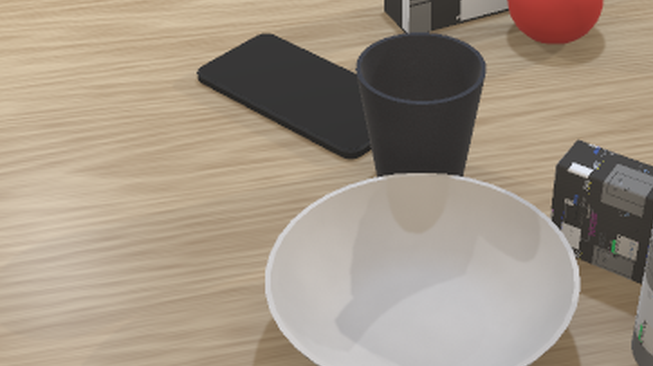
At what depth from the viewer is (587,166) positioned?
61.0 centimetres

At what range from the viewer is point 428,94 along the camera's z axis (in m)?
0.705

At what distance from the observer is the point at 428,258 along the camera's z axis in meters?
0.641

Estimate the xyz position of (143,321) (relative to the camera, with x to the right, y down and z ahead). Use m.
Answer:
(-0.100, 0.076, 0.624)

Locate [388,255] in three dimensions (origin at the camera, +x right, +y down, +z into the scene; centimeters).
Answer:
(3.6, 4.2, 64.1)

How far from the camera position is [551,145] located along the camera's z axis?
732mm

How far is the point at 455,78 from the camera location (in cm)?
68.9

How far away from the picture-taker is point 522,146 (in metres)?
0.731

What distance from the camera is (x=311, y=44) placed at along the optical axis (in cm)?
84.1

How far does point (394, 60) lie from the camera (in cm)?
69.0

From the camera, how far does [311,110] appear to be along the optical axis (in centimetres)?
75.9
